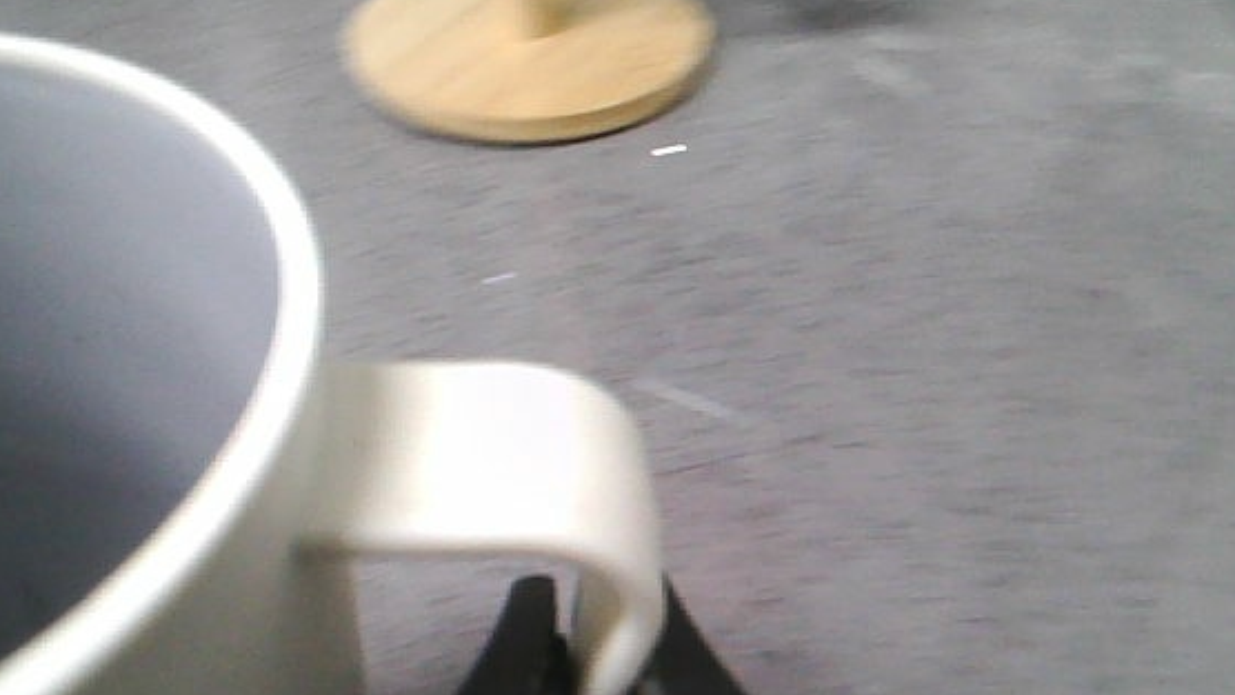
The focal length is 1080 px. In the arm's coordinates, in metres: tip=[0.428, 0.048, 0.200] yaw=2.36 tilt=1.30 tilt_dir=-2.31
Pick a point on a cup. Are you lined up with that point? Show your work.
Cup: at (132, 478)
Where the gripper would land if it went straight down: (599, 656)
Error right in the picture ~ -0.051 m
Error up in the picture ~ 0.019 m
Picture right, in the arm's axes = (cos(yaw), sin(yaw)) = (cos(2.36), sin(2.36)) = (-0.710, 0.704)
Picture up, in the arm's axes = (-sin(yaw), cos(yaw)) = (-0.704, -0.710)
Move = error right * picture right + error up * picture up = -0.051 * (-0.710, 0.704) + 0.019 * (-0.704, -0.710) = (0.023, -0.049) m
New position = tip + move = (0.428, 0.048) + (0.023, -0.049) = (0.451, -0.001) m
Length of the move = sqrt(0.023**2 + (-0.049)**2) = 0.054 m
Lined up (within 0.02 m)? 0.054 >= 0.02, so no
